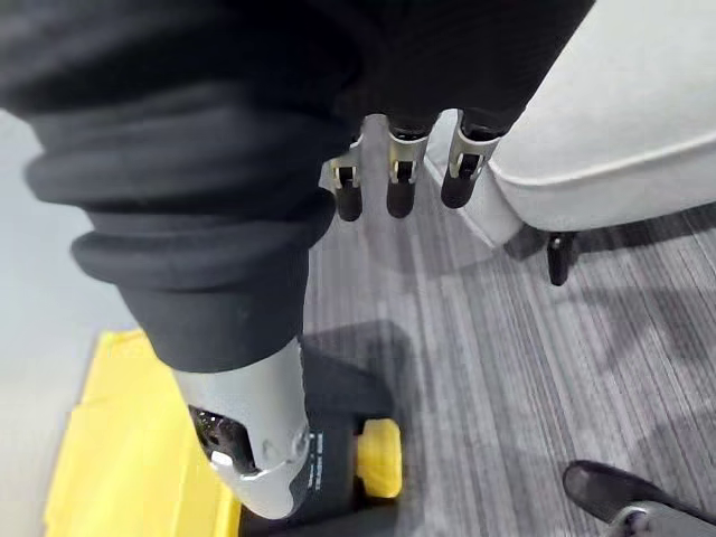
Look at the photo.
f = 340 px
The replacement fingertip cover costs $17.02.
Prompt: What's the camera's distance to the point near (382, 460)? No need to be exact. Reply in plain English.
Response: Roughly 529mm from the viewpoint.

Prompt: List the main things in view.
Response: A black and silver robotic hand, a white padded piece of furniture with a dark leg, a grey streaked floor, and a yellow object beside a black one are in view.

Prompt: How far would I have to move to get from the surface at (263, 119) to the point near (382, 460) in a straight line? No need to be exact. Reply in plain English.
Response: About 573mm, straight-line.

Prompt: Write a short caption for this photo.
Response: A robotic hand reaches over a grey streaked floor beside pale furniture.

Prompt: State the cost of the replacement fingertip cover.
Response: The replacement fingertip cover costs $17.02.

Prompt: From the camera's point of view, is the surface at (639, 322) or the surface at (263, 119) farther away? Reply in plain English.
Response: The surface at (639, 322) is the more distant one.

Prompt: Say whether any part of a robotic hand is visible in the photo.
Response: Yes, parts of a robotic hand are visible.

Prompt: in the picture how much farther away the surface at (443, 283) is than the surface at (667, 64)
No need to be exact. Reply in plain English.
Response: I'd say 481mm.

